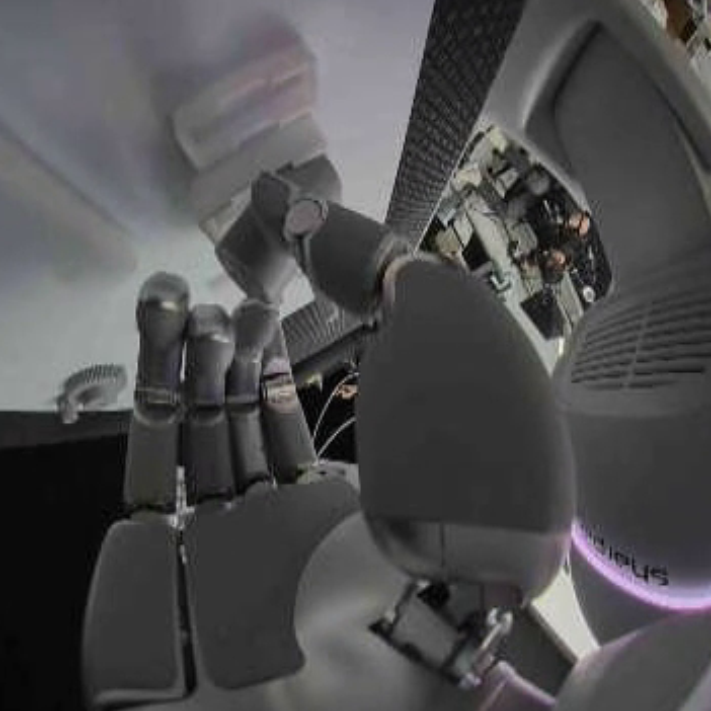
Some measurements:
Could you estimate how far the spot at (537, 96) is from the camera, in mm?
202 mm
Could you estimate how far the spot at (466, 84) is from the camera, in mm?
138 mm
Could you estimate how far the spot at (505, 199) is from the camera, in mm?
2034 mm
